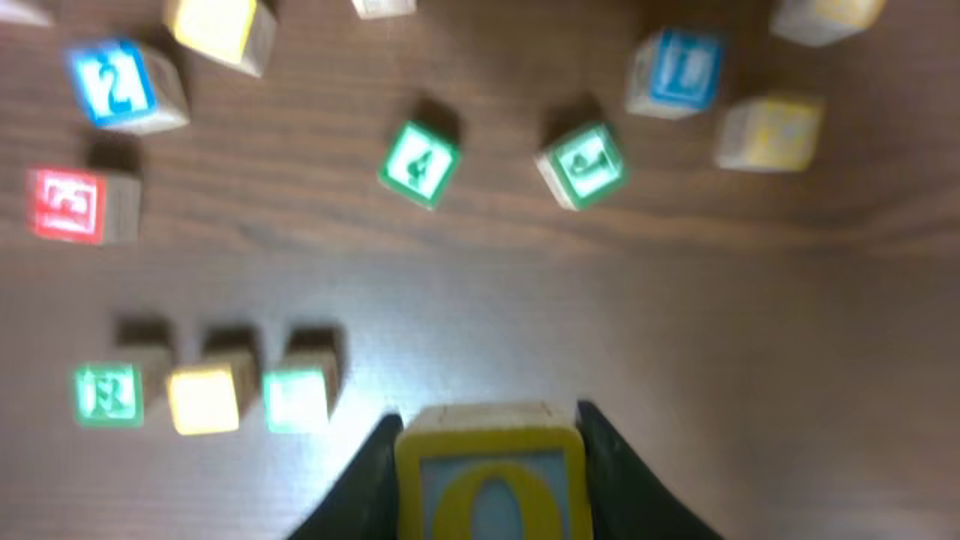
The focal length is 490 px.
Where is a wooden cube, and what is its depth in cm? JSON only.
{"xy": [84, 203], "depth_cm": 22.1}
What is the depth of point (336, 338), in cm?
27.1
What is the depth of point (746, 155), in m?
0.24
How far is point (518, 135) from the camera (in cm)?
25.9
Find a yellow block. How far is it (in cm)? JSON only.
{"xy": [785, 125], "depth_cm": 23.7}
